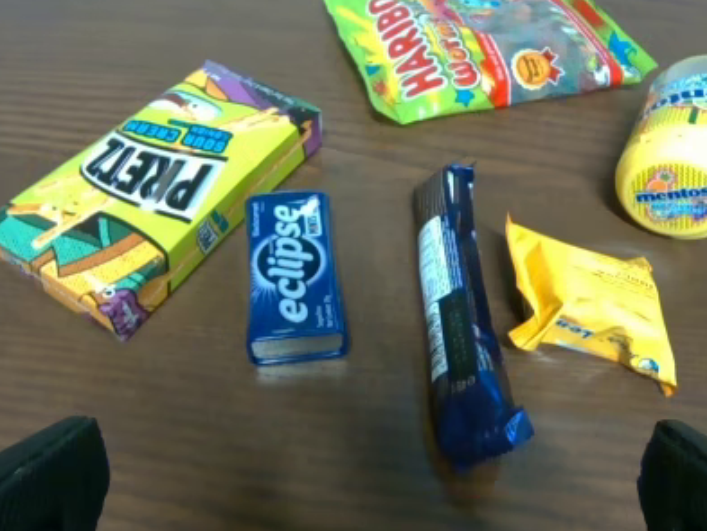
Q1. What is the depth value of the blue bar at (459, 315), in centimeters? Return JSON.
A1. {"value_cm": 22.7}

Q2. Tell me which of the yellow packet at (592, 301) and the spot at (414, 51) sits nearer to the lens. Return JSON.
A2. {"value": "yellow packet at (592, 301)"}

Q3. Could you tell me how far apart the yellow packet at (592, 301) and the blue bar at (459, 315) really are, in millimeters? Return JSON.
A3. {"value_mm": 51}

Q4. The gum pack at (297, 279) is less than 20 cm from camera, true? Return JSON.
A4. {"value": false}

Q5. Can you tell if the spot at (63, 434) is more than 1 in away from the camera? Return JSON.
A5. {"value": true}

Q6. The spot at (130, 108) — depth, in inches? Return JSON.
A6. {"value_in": 13.7}

